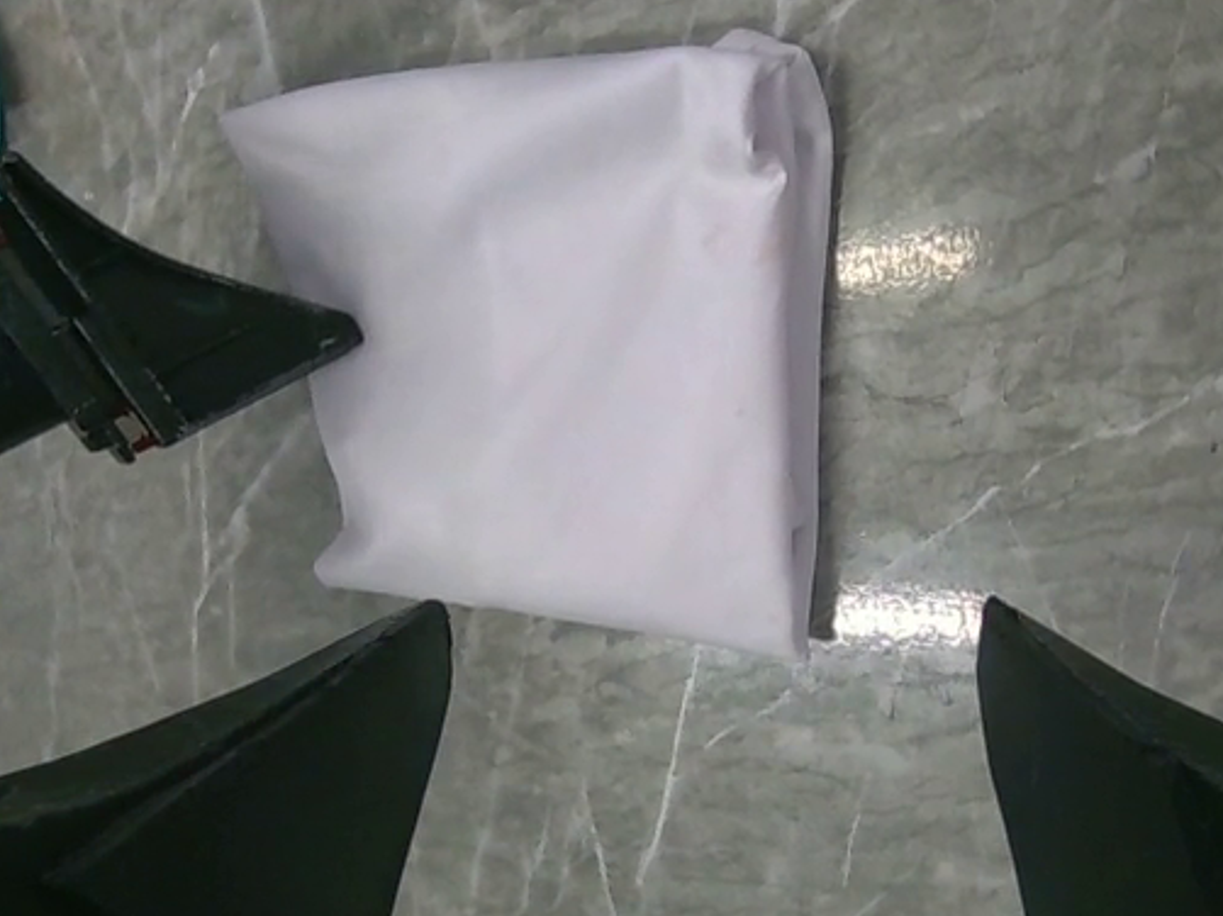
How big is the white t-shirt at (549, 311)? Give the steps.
Real span: about 19.1 cm
Edge pixels: (518, 62), (590, 625)
Span in pixels = sqrt((590 - 518)^2 + (625 - 62)^2) = 568 px
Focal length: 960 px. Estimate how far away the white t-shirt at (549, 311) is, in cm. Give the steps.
Depth = focal length * real span / span in pixels = 960 * 19.1 / 568 = 32.3 cm
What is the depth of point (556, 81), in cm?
30.3
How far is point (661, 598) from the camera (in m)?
0.328
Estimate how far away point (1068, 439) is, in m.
0.285
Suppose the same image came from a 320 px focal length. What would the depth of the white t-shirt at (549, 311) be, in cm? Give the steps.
Depth = focal length * real span / span in pixels = 320 * 19.1 / 568 = 10.8 cm
